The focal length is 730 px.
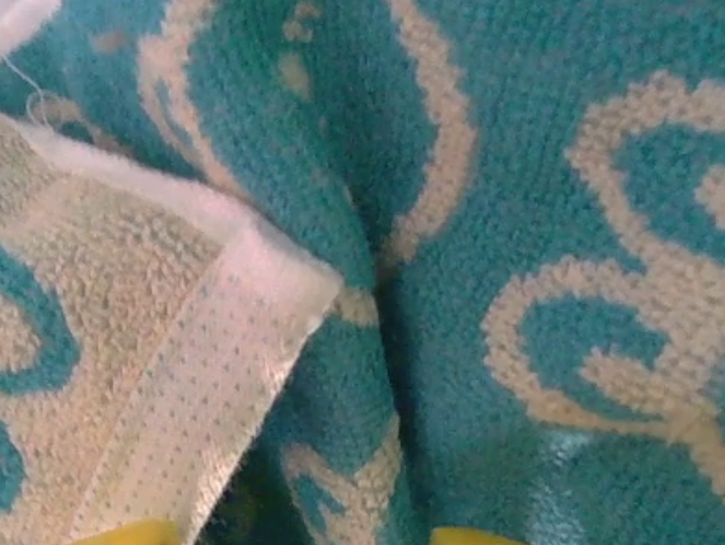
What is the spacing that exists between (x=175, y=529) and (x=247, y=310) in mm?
29

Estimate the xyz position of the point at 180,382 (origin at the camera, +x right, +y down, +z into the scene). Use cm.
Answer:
(-2.2, 1.3, 8.8)

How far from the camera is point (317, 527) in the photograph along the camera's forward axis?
9.3cm

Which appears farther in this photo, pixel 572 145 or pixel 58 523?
pixel 58 523

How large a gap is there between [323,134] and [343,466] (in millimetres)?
40

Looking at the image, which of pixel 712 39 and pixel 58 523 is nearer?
pixel 712 39

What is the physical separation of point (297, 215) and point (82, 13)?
0.050m

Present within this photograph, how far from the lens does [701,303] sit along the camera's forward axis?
7.4cm

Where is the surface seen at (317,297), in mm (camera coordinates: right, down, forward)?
(-5, 3, 83)

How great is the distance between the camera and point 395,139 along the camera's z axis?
0.085 m

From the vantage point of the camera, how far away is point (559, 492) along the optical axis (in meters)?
0.086

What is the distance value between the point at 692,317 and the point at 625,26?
29 mm

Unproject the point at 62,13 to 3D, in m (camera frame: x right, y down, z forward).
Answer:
(-0.046, -0.040, 0.109)

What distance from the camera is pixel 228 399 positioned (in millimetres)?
86

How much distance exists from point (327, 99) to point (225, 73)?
0.012 metres

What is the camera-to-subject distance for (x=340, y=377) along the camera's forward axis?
0.281 ft

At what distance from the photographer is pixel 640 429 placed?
0.080m

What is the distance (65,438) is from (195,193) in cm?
3.9

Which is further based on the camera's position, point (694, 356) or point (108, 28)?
point (108, 28)

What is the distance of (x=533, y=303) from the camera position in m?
0.082

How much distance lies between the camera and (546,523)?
3.45 inches
